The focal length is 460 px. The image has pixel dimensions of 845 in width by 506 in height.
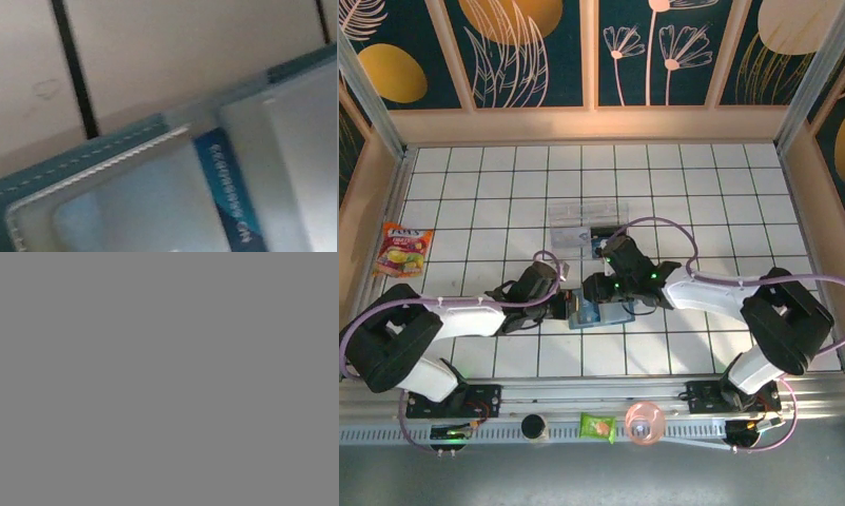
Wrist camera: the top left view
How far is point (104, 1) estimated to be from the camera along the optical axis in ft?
0.377

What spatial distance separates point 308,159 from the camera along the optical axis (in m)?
0.140

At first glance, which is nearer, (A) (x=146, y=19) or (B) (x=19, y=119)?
(B) (x=19, y=119)

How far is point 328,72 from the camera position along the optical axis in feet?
0.501

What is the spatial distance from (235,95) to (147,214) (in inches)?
1.85

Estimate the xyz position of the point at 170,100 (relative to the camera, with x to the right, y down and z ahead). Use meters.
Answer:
(0.000, -0.006, 0.123)

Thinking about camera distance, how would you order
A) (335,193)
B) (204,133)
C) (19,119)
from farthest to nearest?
(335,193)
(204,133)
(19,119)

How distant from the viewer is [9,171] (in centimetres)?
9.3

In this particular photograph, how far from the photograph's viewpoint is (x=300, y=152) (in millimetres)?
139

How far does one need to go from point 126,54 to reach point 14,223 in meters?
0.051

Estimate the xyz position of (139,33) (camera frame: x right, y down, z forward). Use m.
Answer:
(-0.008, -0.024, 0.120)

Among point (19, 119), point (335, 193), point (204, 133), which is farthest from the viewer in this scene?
point (335, 193)

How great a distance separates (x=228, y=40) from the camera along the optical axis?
0.457 feet

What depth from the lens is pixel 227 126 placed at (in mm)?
125

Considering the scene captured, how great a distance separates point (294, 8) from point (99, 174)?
0.096 m

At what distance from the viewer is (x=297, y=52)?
15.8 cm

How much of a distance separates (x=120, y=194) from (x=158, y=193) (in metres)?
0.010

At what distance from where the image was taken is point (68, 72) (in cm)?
10.6

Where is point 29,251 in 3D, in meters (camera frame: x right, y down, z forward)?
(-0.028, 0.025, 0.087)

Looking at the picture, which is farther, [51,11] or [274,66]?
[274,66]

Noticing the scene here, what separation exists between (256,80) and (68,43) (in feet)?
0.196

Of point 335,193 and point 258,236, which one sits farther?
point 335,193
